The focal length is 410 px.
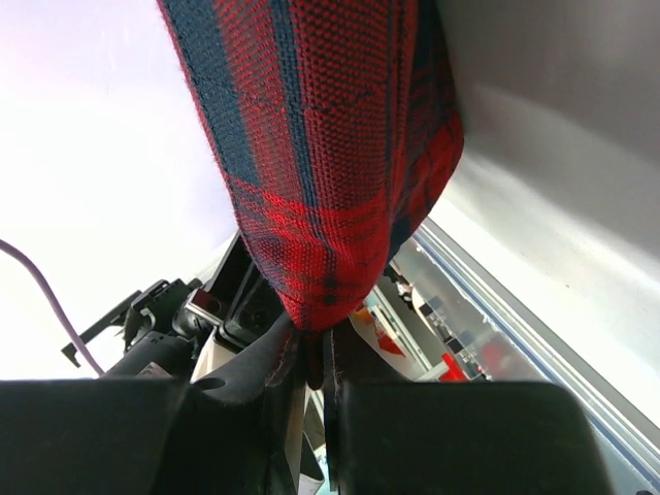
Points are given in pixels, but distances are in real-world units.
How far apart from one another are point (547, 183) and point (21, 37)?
774 millimetres

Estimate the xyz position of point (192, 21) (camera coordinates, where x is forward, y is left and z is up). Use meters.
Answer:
(0.063, 0.021, 0.035)

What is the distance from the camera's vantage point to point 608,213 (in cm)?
12.1

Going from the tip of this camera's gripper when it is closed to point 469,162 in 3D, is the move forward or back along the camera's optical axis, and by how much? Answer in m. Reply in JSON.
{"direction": "forward", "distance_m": 0.041}

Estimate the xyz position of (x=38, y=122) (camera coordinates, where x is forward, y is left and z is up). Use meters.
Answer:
(0.677, 0.487, 0.207)

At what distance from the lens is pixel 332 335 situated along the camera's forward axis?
10.0cm

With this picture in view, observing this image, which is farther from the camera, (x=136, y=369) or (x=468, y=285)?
(x=468, y=285)

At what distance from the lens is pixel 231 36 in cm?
6.2

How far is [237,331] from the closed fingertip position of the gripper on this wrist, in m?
0.055

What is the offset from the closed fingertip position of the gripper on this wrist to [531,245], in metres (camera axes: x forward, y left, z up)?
(0.040, -0.102, 0.019)

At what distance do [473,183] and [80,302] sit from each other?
3.113 feet

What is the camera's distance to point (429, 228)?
0.407 meters

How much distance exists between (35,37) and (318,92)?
76.8cm

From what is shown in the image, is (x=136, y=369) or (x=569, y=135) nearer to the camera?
(x=569, y=135)

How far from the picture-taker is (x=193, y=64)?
6.8 cm

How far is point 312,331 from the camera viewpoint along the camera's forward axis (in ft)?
0.343

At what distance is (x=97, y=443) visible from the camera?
0.029m

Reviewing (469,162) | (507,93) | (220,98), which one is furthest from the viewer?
(469,162)

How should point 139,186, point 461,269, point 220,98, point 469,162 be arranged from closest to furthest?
point 220,98 → point 469,162 → point 461,269 → point 139,186

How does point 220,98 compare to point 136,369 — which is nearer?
point 220,98

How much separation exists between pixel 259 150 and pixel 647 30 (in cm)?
7.6

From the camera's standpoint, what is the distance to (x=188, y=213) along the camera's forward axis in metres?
0.883

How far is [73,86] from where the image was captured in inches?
26.39

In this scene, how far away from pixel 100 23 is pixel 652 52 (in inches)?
30.38

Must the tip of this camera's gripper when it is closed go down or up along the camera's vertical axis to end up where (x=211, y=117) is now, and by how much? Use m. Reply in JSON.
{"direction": "up", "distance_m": 0.043}

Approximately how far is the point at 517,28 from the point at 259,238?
0.280 ft

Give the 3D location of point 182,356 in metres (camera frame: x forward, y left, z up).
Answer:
(0.238, 0.086, -0.066)
